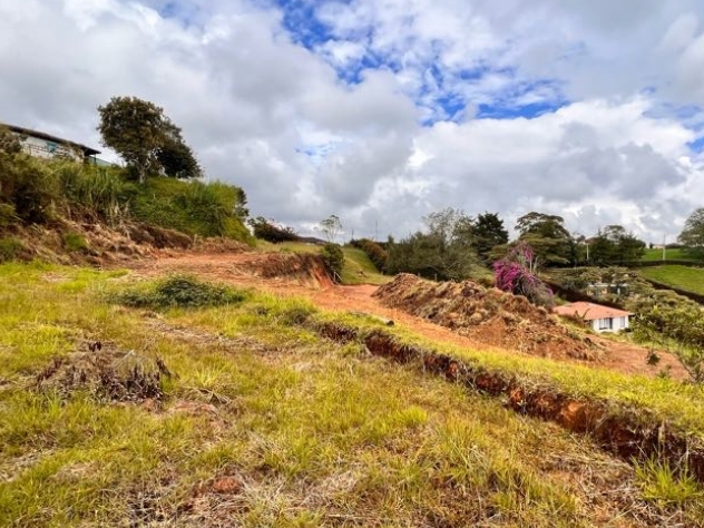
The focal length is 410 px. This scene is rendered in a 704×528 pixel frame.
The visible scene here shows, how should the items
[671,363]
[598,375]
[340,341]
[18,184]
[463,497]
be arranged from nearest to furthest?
[463,497], [598,375], [340,341], [671,363], [18,184]

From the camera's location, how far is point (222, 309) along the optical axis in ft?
26.4

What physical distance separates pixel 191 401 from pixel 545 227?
126ft

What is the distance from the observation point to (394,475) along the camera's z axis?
8.84ft

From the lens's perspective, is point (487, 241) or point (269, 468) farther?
point (487, 241)

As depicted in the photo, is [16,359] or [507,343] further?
[507,343]

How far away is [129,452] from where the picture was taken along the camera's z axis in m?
2.90

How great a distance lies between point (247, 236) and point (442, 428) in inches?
810

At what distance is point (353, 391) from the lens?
13.9ft

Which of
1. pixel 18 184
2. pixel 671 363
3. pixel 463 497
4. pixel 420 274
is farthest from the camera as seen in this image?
pixel 420 274

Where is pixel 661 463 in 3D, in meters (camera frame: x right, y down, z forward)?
(2.33, 1.50, 2.74)

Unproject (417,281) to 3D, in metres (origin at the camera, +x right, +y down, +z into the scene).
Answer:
(2.37, 0.64, 13.88)

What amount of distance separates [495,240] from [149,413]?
3858 centimetres

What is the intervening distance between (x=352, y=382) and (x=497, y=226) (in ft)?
126

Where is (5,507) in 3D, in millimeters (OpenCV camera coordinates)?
(-1755, 1265, 2312)

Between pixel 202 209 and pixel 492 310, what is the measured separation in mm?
15632

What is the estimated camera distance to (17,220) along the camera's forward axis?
1289cm

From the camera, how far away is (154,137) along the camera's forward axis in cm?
2125

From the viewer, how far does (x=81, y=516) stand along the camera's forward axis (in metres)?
2.29

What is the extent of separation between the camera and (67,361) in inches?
164

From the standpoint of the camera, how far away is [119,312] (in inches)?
285

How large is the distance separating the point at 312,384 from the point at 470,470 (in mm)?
2118
